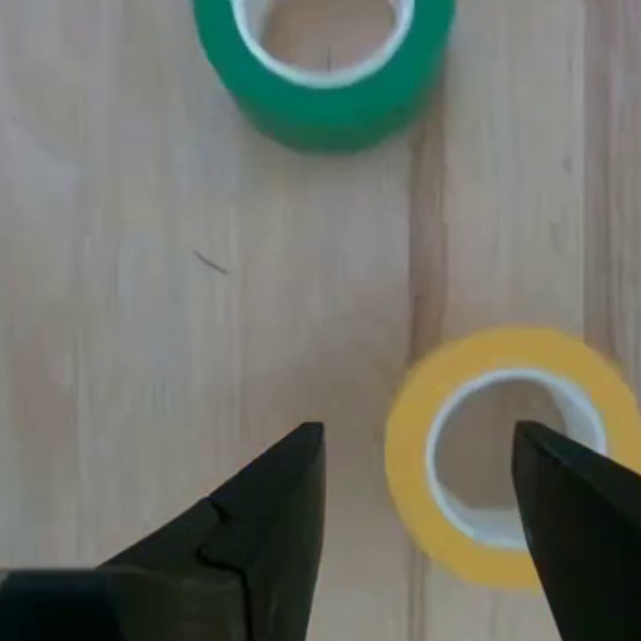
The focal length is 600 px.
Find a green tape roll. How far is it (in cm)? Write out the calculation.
Pixel: (325, 111)
Edge pixels: (220, 75), (437, 75)
Apparent size = 437 - 220 = 217 px
True size ≈ 5.1 cm
Depth = focal length · true size / apparent size = 600 · 5.1 / 217 = 14.1 cm
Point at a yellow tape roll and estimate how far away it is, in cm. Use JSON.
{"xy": [472, 536], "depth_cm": 13.7}
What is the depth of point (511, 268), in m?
0.16
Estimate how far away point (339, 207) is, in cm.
16.2
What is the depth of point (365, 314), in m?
0.16
